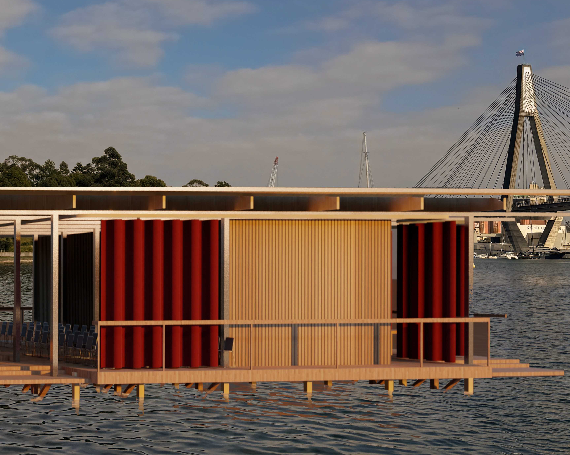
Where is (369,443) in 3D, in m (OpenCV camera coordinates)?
(1.78, 4.52, 15.25)

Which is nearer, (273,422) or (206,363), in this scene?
(206,363)

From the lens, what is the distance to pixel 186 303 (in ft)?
42.3

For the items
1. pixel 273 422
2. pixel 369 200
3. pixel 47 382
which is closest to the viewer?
pixel 47 382

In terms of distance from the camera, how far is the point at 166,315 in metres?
12.8

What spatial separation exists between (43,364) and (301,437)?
18.5 feet

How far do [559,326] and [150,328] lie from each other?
115ft

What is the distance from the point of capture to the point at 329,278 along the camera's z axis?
1342cm

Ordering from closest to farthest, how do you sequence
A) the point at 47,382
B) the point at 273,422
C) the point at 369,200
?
the point at 47,382 < the point at 369,200 < the point at 273,422

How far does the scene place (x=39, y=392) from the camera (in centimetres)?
1332

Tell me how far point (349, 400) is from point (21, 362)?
908 cm

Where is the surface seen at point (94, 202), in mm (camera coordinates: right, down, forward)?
(-3505, -467, 13500)

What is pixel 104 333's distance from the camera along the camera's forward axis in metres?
12.5

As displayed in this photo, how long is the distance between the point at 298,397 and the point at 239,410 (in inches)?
90.4

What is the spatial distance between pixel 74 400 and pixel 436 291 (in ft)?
22.3

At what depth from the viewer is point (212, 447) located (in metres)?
14.7

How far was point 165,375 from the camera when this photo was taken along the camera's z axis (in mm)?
12269

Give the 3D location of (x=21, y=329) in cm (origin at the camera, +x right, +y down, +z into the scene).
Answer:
(-580, 224, 1614)

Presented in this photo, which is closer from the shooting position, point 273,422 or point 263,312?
point 263,312

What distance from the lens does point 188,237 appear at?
1292cm

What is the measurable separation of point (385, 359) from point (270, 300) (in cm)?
239

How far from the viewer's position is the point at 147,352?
499 inches
